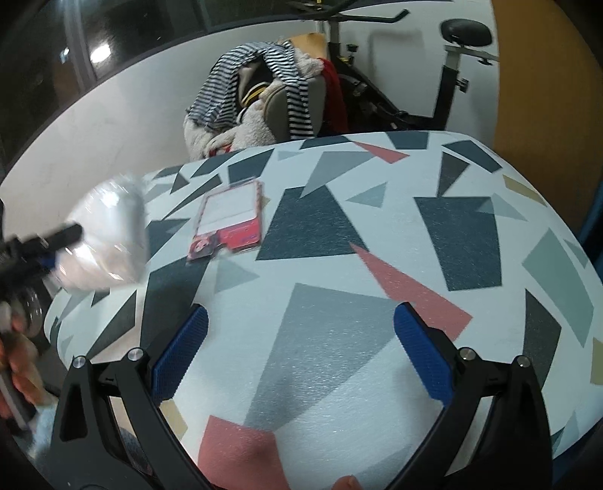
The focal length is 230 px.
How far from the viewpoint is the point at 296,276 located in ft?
0.72

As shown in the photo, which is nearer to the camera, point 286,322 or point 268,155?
point 286,322

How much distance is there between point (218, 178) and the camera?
44.3 centimetres

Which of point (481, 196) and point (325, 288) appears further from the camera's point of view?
point (481, 196)

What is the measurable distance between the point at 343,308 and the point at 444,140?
416 millimetres

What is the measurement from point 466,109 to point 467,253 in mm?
995

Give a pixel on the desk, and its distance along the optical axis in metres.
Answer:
(339, 339), 0.166 metres

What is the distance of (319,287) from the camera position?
0.676 ft

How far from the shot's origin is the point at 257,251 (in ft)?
0.84

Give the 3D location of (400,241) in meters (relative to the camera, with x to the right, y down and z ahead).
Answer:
(0.101, 0.000, 0.221)

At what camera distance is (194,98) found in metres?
0.90

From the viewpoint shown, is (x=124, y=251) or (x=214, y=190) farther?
(x=214, y=190)

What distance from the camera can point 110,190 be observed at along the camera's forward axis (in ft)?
0.47

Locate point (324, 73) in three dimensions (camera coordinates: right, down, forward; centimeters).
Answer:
(8.3, -60.9, 67.9)

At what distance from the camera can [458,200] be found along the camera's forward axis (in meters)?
0.24

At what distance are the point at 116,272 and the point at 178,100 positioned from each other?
110.4cm

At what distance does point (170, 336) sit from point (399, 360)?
14.7 cm

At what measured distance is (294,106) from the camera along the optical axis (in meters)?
0.63
